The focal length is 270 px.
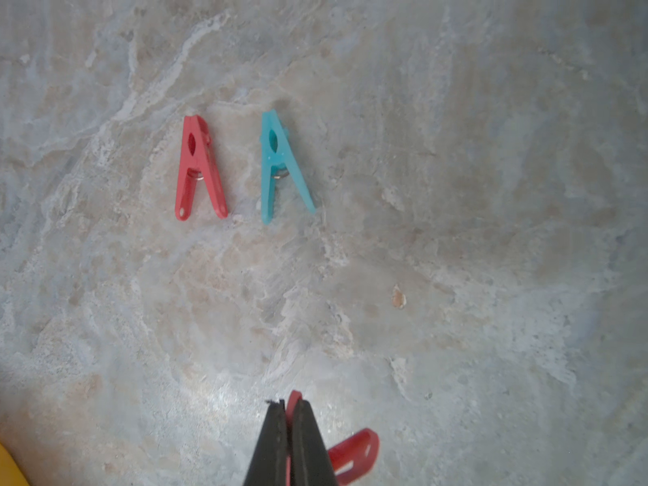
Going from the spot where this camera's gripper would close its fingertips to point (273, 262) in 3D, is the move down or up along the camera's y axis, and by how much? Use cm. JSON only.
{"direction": "up", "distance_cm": 4.4}

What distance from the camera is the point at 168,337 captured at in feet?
0.552

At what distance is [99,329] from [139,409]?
0.198 feet

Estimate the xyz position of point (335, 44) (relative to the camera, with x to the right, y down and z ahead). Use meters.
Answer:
(0.005, -0.099, 0.153)

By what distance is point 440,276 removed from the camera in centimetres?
15.5

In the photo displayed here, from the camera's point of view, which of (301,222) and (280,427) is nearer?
(280,427)

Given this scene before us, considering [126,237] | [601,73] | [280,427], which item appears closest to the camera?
[280,427]

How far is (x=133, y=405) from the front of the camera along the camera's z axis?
0.567 feet

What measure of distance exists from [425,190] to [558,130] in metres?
0.062

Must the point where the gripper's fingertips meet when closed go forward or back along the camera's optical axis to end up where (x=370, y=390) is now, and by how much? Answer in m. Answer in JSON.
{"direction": "forward", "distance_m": 0.068}

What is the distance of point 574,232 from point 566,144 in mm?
39

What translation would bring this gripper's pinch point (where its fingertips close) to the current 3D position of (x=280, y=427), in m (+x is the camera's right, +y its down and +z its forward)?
(-0.001, -0.005, -0.016)

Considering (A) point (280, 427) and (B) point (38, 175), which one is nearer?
(A) point (280, 427)

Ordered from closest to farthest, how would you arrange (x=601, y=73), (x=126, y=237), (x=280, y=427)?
(x=280, y=427), (x=601, y=73), (x=126, y=237)

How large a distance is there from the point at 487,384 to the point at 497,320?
33mm

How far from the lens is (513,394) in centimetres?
15.5

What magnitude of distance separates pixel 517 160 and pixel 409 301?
83mm

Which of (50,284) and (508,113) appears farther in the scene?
(50,284)

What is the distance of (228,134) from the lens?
6.28 inches

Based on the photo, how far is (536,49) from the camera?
0.484ft

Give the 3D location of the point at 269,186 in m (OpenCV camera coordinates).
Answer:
(-0.031, -0.028, 0.147)

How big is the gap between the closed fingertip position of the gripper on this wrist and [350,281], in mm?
79

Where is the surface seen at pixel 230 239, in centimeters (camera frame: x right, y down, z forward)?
(-5.8, -0.2, 16.2)

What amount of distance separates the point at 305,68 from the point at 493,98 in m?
0.096

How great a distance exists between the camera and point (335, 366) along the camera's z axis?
0.528 ft

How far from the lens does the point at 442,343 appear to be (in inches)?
6.14

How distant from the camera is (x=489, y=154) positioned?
0.494 feet
